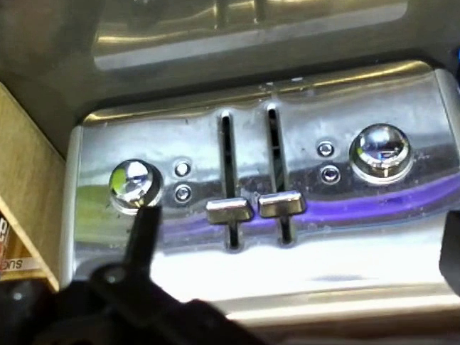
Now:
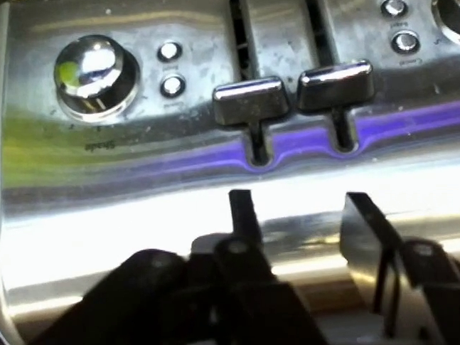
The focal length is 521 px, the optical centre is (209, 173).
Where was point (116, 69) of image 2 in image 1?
[148, 181]
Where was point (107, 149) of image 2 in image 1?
hidden
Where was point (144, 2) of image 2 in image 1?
[168, 132]
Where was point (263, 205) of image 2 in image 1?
[234, 275]
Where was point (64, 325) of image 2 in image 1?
on the gripper
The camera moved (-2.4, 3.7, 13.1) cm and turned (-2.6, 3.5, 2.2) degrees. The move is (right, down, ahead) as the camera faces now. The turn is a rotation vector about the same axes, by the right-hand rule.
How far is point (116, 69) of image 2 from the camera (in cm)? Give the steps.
Same point in image 1: (148, 181)
Lens distortion: small
Without the rotation = (148, 181) rotated by (2.6, -3.5, -2.2) degrees = (115, 160)
Shift in y = 160 - 69 = 91 px
Pixels from centre = 160 - 173 = -13 px
Depth = (focal length * move down - pixels from centre * move ahead) / shift = (521 * 3.7 - (-13) * 13.1) / 91 = (1927.7 - (-170.3)) / 91 = 2098 / 91 = 23.1 cm
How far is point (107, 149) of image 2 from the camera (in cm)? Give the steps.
Same point in image 1: hidden, so can't triangulate
Estimated depth: about 22.4 cm
